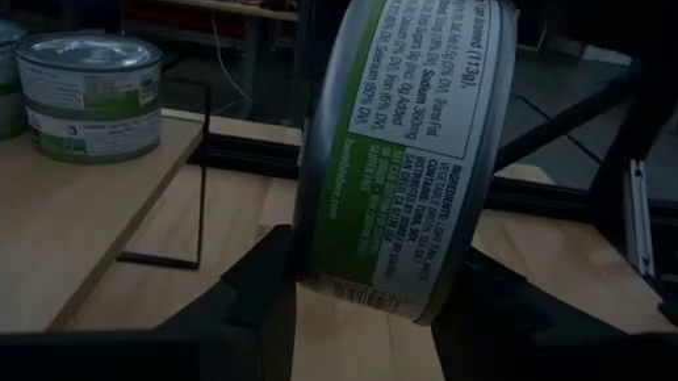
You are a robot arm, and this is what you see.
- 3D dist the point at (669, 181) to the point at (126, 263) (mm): 3677
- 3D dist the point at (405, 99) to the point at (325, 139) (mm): 18
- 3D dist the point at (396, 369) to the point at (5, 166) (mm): 312
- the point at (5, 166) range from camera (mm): 250
